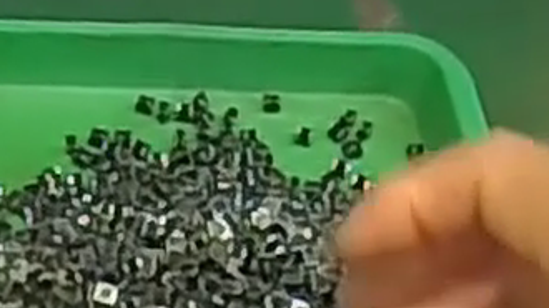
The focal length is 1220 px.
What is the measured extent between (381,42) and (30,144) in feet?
0.434

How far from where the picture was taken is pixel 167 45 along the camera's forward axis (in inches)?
16.88

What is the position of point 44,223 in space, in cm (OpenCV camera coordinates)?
(-7.3, 2.2, 38.2)

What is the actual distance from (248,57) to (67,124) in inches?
2.76

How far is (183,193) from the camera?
0.398 m

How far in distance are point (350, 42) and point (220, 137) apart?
0.063 m

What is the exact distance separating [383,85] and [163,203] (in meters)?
0.106

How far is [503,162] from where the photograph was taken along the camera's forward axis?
9.82 inches

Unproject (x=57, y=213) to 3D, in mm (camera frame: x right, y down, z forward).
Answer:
(-69, 19, 385)

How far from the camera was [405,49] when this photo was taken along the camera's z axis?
1.474 ft

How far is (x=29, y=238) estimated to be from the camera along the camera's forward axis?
37.7 cm

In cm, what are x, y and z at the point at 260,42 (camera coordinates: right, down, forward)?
(-0.5, -4.0, 44.3)

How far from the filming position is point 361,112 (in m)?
0.445

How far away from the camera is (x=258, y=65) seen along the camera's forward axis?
444mm

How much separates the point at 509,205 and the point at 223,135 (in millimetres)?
188

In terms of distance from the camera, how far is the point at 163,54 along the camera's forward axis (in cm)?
42.9

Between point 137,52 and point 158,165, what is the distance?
43 mm

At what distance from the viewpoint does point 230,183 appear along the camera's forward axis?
0.405 metres
